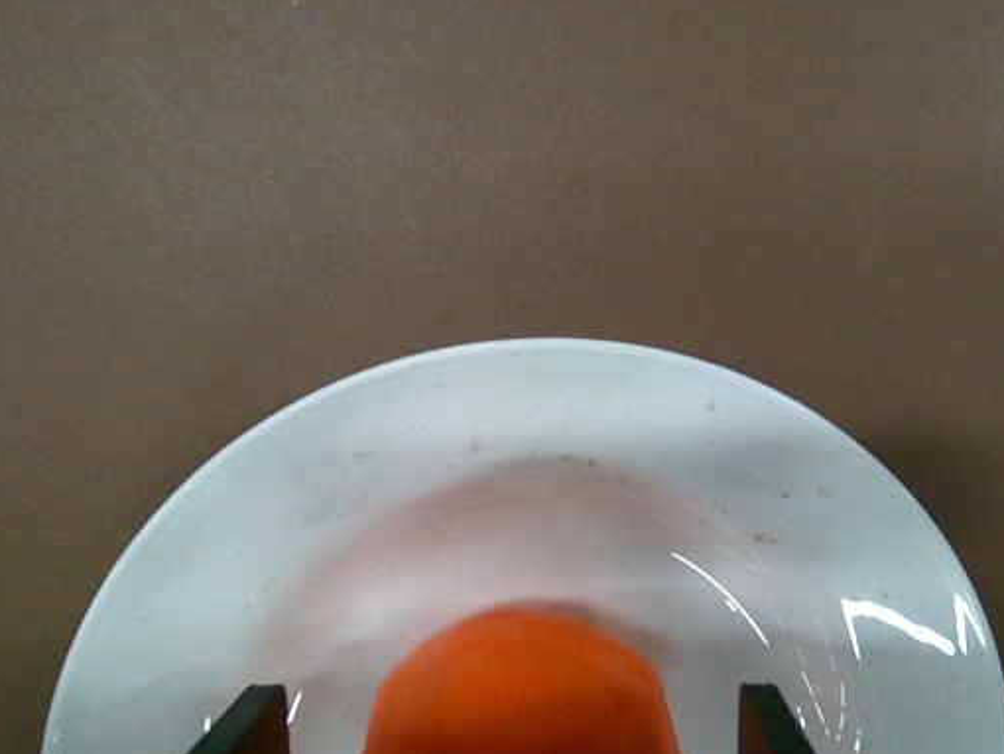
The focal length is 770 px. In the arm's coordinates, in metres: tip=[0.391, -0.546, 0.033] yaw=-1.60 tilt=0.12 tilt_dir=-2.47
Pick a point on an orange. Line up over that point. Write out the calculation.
Orange: pixel (520, 743)
Spot straight below the gripper: (515, 700)
Offset right in the image ~ 0.001 m
Offset up in the image ~ -0.005 m
Image right, in the arm's axes = (cos(yaw), sin(yaw)) = (cos(-1.60), sin(-1.60)) = (-0.029, -1.000)
Image up, in the arm's axes = (-sin(yaw), cos(yaw)) = (1.000, -0.029)
Move = offset right * image right + offset up * image up = 0.001 * (-0.029, -1.000) + (-0.005) * (1.000, -0.029) = (-0.005, -0.001) m
Goal = tip + move = (0.391, -0.546) + (-0.005, -0.001) = (0.386, -0.547) m
Length of the move = sqrt((-0.005)**2 + (-0.001)**2) = 0.005 m
Lined up before the move (within 0.02 m)? 0.005 < 0.02, so yes
